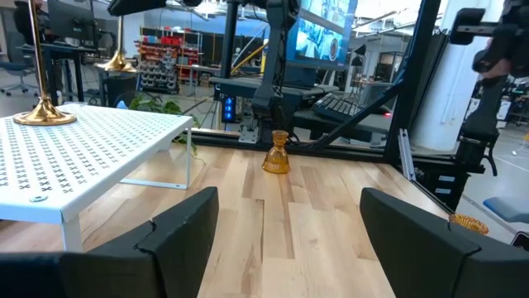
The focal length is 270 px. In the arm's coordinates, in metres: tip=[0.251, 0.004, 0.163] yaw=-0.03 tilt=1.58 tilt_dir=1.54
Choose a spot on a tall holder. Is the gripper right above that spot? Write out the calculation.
Tall holder: pixel (45, 116)
Where the gripper would land: below the image
Offset right in the image ≈ -0.332 m
Offset up in the image ≈ 0.282 m
Image right, in the arm's axes = (cos(yaw), sin(yaw)) = (cos(-0.03), sin(-0.03)) = (1.000, -0.030)
Image up, in the arm's axes = (-sin(yaw), cos(yaw)) = (0.030, 1.000)
Move = offset right * image right + offset up * image up = -0.332 * (1.000, -0.030) + 0.282 * (0.030, 1.000) = (-0.324, 0.292) m
New position = tip + move = (0.251, 0.004) + (-0.324, 0.292) = (-0.073, 0.296) m
Distance to move = sqrt((-0.324)^2 + 0.292^2) = 0.436 m
Lined up (within 0.02 m)? 0.436 >= 0.02, so no
